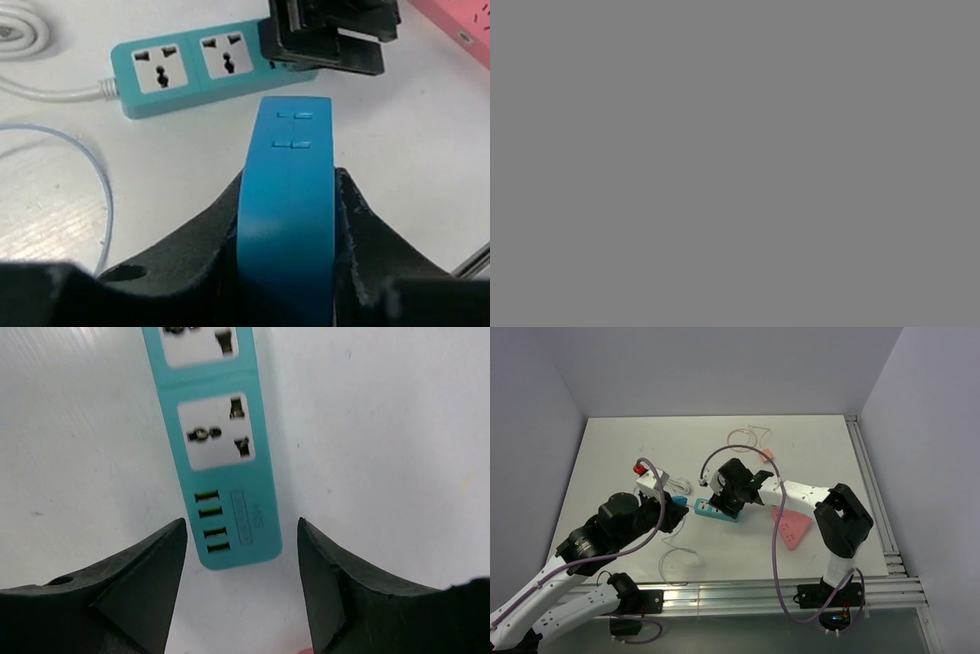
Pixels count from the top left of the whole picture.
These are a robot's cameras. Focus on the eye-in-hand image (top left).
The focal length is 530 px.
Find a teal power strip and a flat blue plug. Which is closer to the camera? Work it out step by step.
Teal power strip: pixel (208, 62), depth ~ 39.0 cm
Flat blue plug: pixel (289, 246), depth ~ 9.0 cm
Compare the depths: 9.0 < 39.0
Answer: flat blue plug
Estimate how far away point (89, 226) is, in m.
0.36
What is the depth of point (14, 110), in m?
0.37
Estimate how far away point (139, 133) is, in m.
0.39
